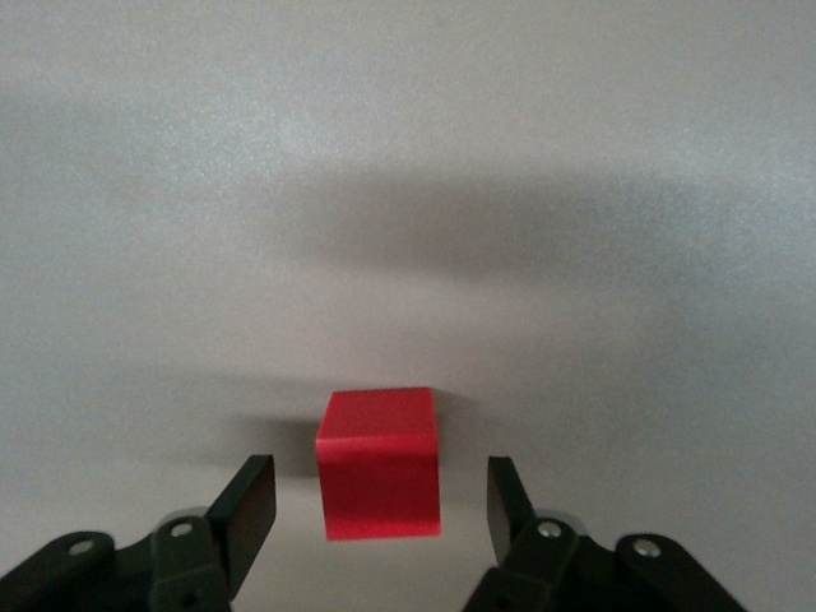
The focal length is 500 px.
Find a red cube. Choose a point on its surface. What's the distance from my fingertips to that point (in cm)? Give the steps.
Where the fingertips would meet: pixel (380, 498), depth ≈ 16.4 cm
Red cube: pixel (378, 440), depth ≈ 13.9 cm
Forward = object depth - fingertip depth = 13.9 - 16.4 = -2.5 cm
Right of the fingertips ≈ 0.1 cm
Down from the fingertips ≈ -2.6 cm
Straight-line distance = sqrt(forward^2 + right^2 + down^2) = sqrt((-2.5)^2 + 0.1^2 + (-2.6)^2) = 3.6 cm
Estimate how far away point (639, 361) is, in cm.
16.9
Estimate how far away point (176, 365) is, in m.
0.172
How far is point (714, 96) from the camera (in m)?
0.147
